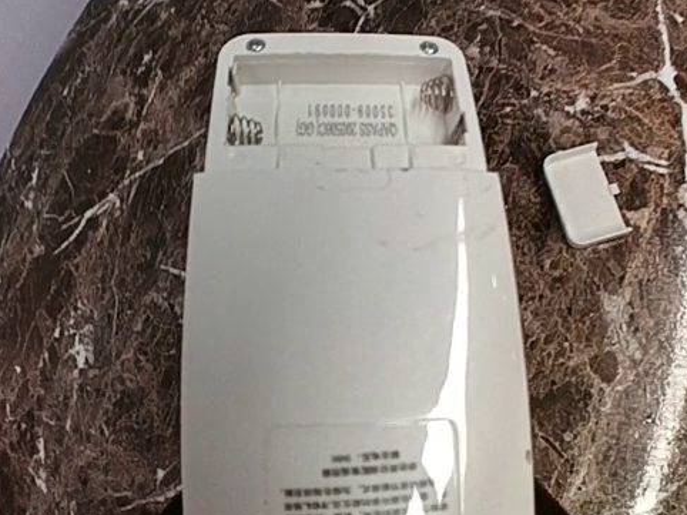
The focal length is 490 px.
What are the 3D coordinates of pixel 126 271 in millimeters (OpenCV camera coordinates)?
(-158, 12, 333)

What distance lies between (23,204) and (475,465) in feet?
1.541

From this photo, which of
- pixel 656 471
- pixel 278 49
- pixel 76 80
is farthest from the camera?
pixel 76 80

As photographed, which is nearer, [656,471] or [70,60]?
[656,471]

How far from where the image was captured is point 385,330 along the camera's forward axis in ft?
0.233

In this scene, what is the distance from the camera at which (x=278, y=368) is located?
0.224ft

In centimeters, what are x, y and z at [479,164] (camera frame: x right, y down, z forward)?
(2.4, -1.6, 8.2)

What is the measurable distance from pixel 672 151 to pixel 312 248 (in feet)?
0.869

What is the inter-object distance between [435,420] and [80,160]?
16.34 inches

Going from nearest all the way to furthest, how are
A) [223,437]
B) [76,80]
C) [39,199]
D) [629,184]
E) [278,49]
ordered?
[223,437] → [278,49] → [629,184] → [39,199] → [76,80]

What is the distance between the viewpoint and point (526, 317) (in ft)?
0.801

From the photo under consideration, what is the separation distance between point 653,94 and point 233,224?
0.291 meters

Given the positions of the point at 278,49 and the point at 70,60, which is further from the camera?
the point at 70,60

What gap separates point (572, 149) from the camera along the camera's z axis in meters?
0.251

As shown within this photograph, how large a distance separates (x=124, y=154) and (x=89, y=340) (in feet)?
0.495

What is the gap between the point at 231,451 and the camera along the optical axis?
0.064m

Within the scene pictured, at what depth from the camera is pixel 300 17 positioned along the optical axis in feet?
1.154

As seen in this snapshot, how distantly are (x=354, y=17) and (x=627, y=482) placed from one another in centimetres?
35.2

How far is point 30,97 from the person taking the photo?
47.3 cm

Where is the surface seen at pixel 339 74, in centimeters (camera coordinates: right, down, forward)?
(-0.1, -3.6, 9.2)

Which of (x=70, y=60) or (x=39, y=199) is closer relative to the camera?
(x=39, y=199)

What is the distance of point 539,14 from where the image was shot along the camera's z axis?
11.42 inches

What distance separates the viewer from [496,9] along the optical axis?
0.989 ft
